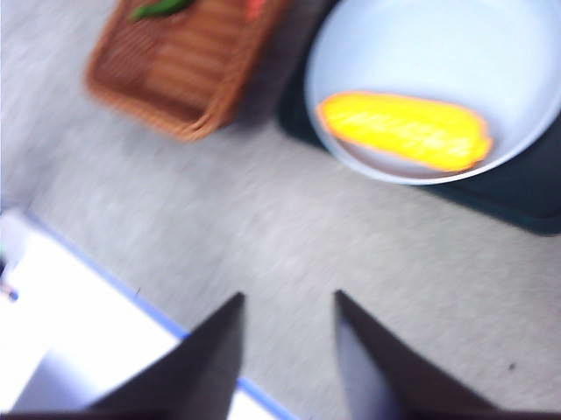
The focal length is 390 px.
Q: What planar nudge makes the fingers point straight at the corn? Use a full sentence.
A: The end effector points straight at the corn after shifting 0.088 m right and 0.017 m up.
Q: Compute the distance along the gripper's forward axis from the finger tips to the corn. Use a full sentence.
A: The axial distance from the jaws to the corn is 0.198 m.
